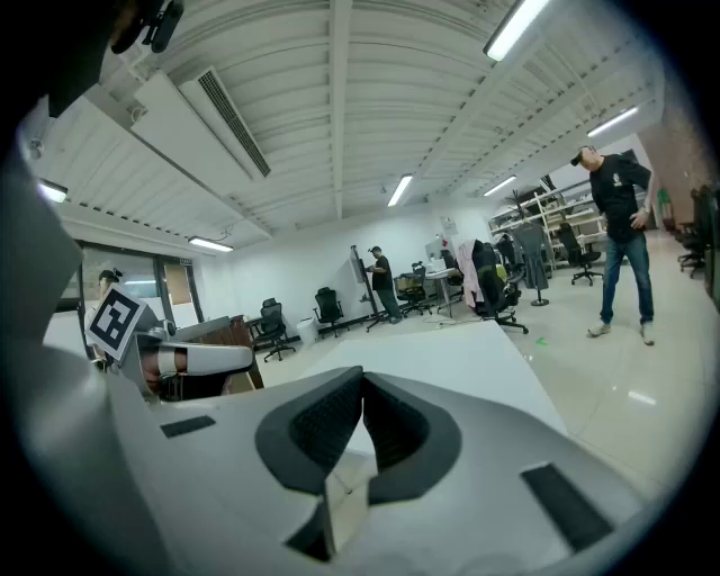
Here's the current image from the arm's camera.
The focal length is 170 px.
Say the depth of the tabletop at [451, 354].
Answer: 1.7 feet
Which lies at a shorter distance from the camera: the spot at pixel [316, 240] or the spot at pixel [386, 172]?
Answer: The spot at pixel [386, 172]
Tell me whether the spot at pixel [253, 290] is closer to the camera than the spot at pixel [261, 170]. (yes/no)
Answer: No
